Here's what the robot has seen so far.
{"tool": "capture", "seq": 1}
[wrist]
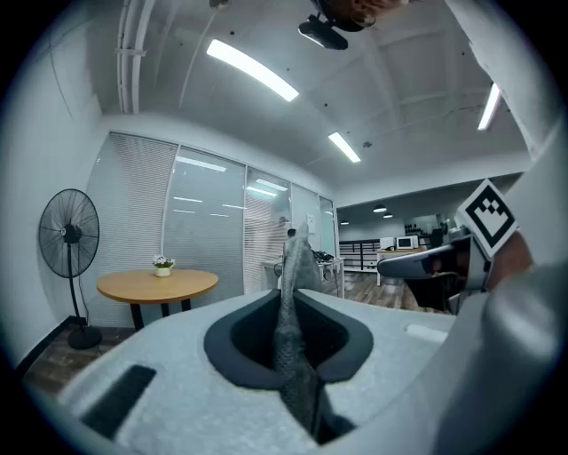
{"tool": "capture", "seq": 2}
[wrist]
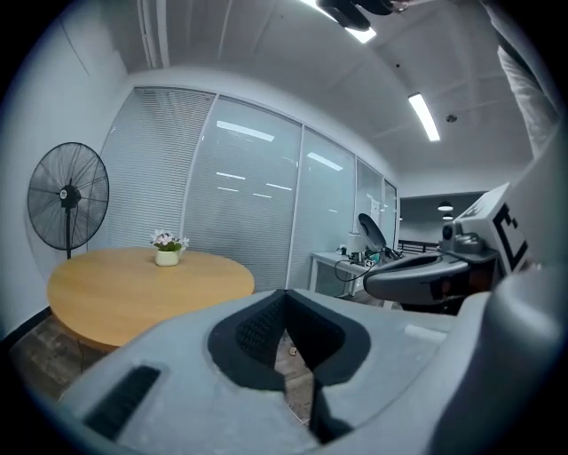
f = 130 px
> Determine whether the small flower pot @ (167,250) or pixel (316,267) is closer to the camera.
The small flower pot @ (167,250)
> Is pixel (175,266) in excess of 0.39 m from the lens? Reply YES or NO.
YES
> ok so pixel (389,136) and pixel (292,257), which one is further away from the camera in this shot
Pixel (389,136)
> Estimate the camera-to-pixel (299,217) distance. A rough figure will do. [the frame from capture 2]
About 1.5 m
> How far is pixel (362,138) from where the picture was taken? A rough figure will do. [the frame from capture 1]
About 2.8 m
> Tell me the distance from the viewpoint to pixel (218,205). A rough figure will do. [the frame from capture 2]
About 1.1 m
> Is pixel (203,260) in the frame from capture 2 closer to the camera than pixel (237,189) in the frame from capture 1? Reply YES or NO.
YES
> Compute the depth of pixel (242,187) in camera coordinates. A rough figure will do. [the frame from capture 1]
About 2.1 m
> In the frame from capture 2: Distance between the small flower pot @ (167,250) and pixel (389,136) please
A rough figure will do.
About 4.1 m
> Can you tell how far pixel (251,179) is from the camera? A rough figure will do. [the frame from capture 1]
About 2.3 m
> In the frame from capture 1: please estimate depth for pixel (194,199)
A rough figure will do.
About 1.6 m
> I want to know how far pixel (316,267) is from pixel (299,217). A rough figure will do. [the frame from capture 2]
About 0.7 m
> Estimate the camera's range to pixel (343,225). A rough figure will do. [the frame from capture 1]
About 5.3 m
